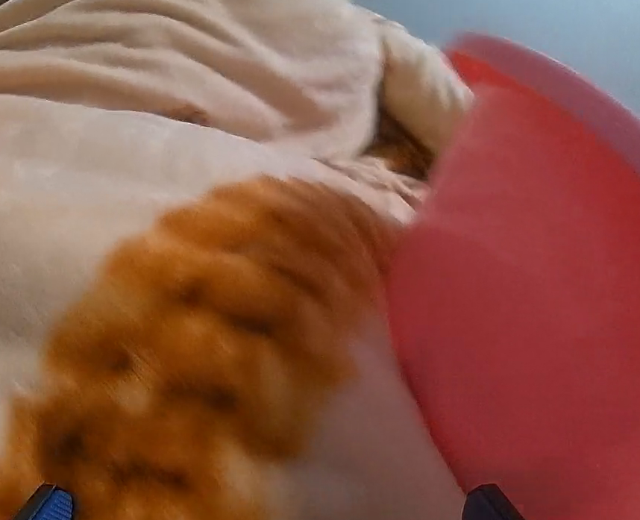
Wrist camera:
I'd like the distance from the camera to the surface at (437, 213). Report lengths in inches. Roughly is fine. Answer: Approx. 7 inches
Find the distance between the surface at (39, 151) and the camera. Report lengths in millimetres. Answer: Approx. 137 millimetres
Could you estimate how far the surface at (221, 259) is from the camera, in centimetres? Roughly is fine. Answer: Approx. 13 centimetres
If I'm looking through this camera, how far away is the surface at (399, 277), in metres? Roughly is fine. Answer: Approx. 0.18 metres
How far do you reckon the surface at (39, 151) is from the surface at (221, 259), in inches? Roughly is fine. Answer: Approx. 3 inches
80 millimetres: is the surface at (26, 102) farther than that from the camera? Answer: Yes
